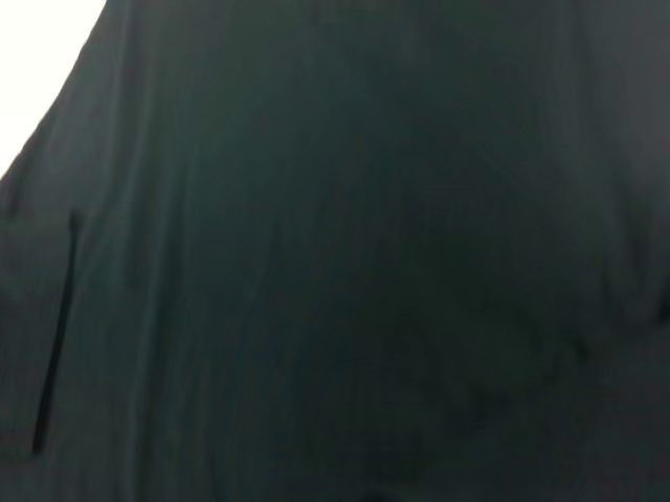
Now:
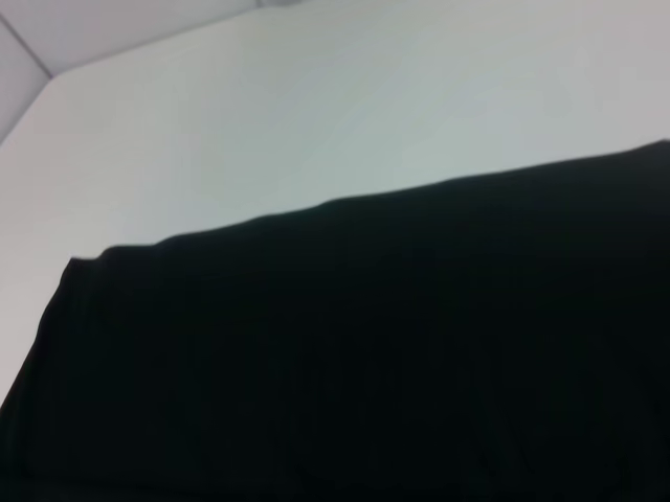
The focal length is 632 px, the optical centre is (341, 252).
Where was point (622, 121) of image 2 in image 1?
out of view
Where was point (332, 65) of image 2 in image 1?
out of view
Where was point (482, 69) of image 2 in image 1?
out of view
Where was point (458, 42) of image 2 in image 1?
out of view
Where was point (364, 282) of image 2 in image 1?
out of view
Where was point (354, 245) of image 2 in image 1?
out of view
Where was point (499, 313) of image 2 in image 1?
out of view
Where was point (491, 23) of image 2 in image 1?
out of view
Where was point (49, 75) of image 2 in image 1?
out of view
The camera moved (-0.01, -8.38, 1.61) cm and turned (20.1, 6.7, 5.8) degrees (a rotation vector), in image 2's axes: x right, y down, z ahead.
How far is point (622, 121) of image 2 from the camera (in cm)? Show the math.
Match in image 1: out of view, so can't triangulate
Estimated depth ≈ 44.9 cm
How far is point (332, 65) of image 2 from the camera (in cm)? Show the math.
Match in image 1: out of view, so can't triangulate
Estimated depth ≈ 68.1 cm
